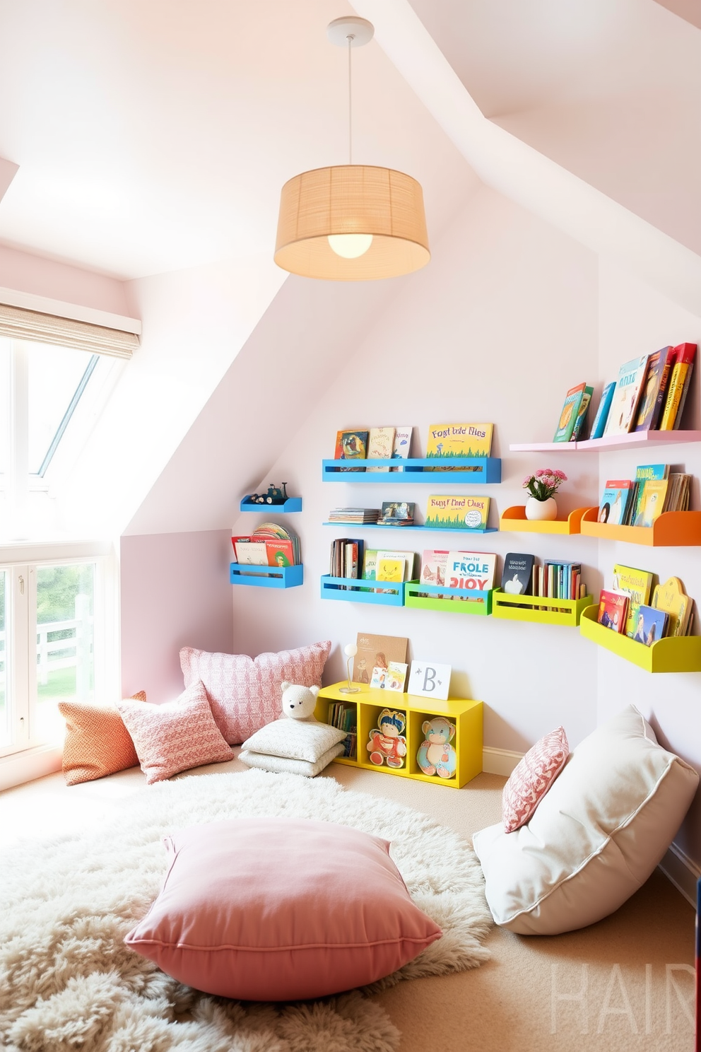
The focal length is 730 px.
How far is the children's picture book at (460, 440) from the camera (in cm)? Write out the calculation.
Endpoints: (427, 440), (491, 440)
Actual span ≈ 30.2 cm
Span in the image = 491 − 427 = 64 px
Depth = focal length × actual span ÷ span in the image = 730 × 30.2 ÷ 64 = 344.5 cm
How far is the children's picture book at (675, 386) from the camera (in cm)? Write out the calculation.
Endpoints: (687, 342), (668, 430)
Actual span ≈ 26.9 cm
Span in the image = √((687 − 668)² + (430 − 342)²) = 90 px
Depth = focal length × actual span ÷ span in the image = 730 × 26.9 ÷ 90 = 218.2 cm
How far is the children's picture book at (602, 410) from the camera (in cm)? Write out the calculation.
Endpoints: (610, 382), (595, 438)
Actual span ≈ 21.6 cm
Span in the image = √((610 − 595)² + (438 − 382)²) = 58 px
Depth = focal length × actual span ÷ span in the image = 730 × 21.6 ÷ 58 = 271.9 cm
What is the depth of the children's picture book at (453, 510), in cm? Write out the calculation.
Endpoints: (426, 510), (488, 513)
Actual span ≈ 29.2 cm
Span in the image = √((488 − 426)² + (513 − 510)²) = 62 px
Depth = focal length × actual span ÷ span in the image = 730 × 29.2 ÷ 62 = 343.8 cm
